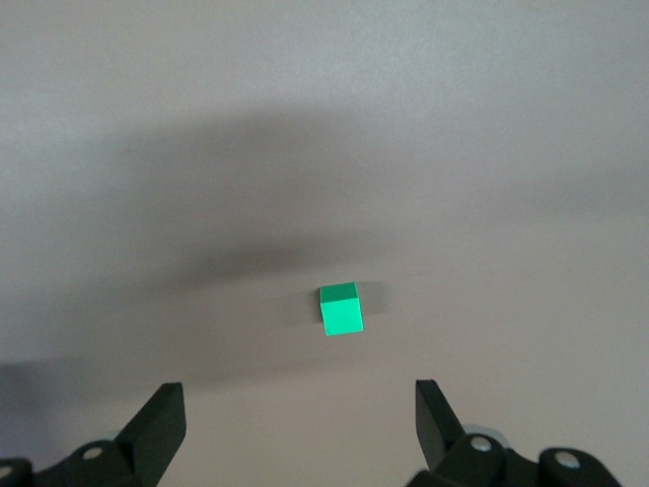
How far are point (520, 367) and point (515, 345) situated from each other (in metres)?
0.031

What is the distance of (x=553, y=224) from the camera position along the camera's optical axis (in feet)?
1.213

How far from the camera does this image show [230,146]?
13.47 inches

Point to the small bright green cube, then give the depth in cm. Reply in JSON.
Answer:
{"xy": [340, 308], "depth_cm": 36.1}

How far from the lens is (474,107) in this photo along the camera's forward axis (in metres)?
0.333

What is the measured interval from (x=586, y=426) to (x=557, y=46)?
16.41 inches

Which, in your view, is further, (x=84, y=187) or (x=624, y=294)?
(x=624, y=294)

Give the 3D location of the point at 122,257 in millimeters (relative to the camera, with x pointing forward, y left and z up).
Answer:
(377, 198, -12)

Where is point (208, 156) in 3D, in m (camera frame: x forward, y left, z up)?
(0.345, 0.104, 0.078)

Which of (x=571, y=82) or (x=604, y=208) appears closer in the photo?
(x=571, y=82)

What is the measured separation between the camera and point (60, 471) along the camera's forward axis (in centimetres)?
10.0

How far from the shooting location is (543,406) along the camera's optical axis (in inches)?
17.52

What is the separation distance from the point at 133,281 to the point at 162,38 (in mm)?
223

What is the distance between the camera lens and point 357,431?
45.5 cm

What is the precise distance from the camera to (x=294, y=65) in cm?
32.0

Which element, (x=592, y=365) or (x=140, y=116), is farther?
(x=592, y=365)

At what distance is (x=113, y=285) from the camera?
0.387 meters

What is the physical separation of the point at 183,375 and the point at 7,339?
7.23 inches
